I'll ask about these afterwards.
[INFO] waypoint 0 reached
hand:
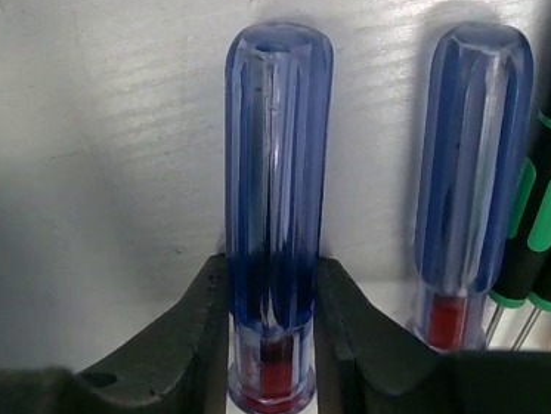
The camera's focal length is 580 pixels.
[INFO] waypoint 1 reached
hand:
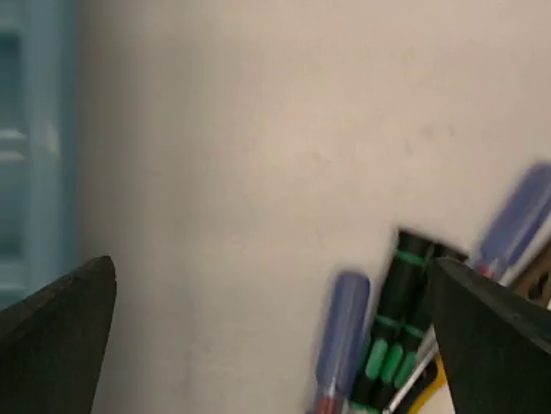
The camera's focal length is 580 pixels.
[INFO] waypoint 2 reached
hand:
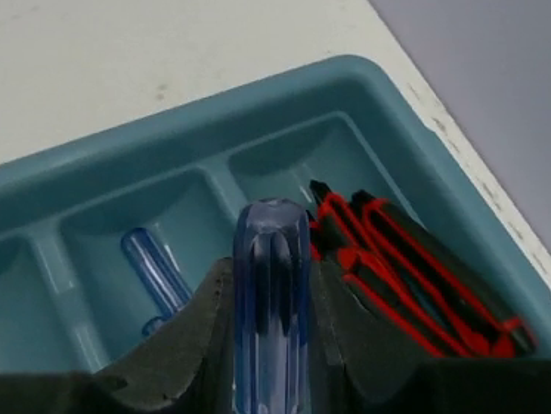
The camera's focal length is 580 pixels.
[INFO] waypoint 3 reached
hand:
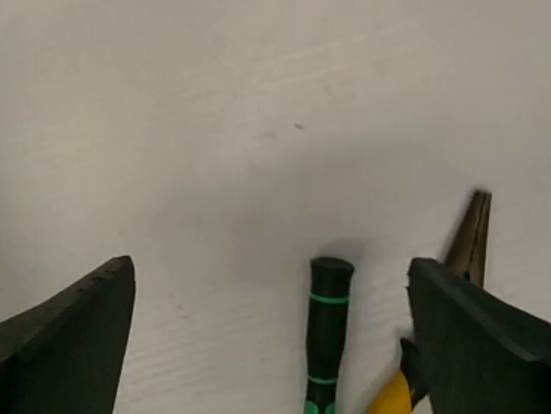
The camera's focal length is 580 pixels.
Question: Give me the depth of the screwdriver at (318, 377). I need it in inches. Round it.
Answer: 9 in

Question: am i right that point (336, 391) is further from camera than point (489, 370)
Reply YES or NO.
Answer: YES

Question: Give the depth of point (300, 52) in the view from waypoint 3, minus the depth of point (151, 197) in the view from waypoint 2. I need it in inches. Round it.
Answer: -6 in

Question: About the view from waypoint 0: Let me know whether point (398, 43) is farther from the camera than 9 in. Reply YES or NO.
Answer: NO

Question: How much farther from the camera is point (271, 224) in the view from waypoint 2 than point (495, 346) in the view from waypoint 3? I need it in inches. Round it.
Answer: 2 in

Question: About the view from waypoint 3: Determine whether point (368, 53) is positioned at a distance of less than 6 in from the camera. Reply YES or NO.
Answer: NO

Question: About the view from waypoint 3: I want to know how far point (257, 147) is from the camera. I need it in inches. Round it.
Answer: 9 in

